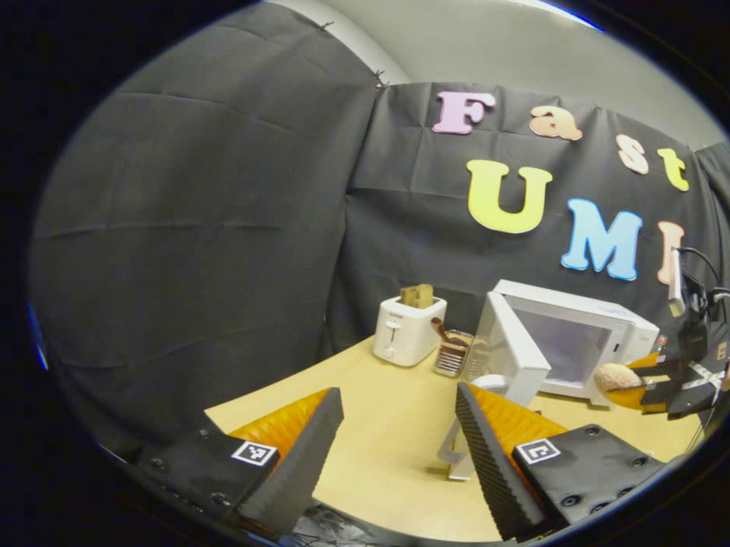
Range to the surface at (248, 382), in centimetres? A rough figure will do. 77
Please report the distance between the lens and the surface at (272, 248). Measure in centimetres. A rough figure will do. 79
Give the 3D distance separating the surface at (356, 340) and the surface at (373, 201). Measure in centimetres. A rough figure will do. 72
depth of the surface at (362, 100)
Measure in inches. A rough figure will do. 35
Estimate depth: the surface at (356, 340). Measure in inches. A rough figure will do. 45
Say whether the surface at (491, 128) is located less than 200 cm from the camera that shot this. Yep
